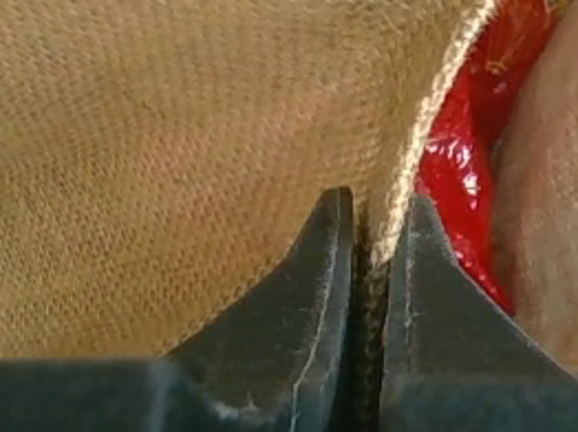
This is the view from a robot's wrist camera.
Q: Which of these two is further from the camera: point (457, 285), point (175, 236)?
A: Point (175, 236).
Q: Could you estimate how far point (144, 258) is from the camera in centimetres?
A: 18.3 cm.
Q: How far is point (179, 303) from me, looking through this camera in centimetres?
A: 18.0 cm.
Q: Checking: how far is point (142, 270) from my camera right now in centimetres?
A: 18.4 cm.
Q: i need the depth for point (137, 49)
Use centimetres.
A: 16.1 cm.
